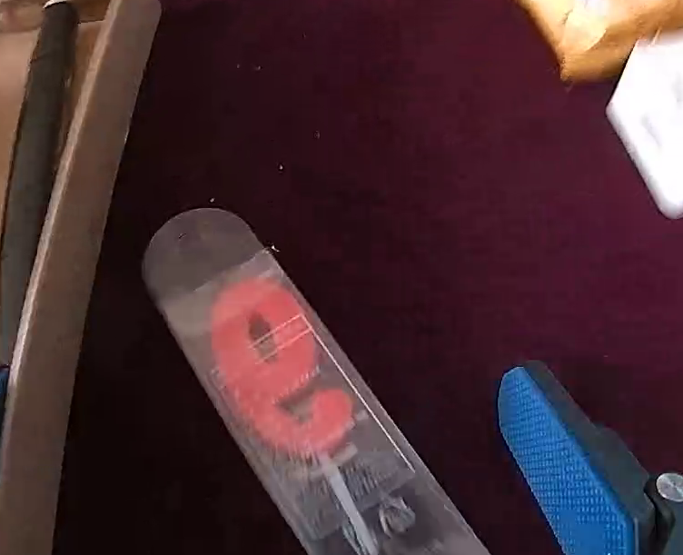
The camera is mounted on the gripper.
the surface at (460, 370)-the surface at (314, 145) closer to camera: The surface at (460, 370).
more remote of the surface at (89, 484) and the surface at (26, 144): The surface at (26, 144).
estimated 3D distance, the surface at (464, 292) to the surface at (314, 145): 5.6 cm.
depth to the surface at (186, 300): 12.9 cm.
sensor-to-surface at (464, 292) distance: 12.9 cm.
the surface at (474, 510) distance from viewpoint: 11.0 cm.
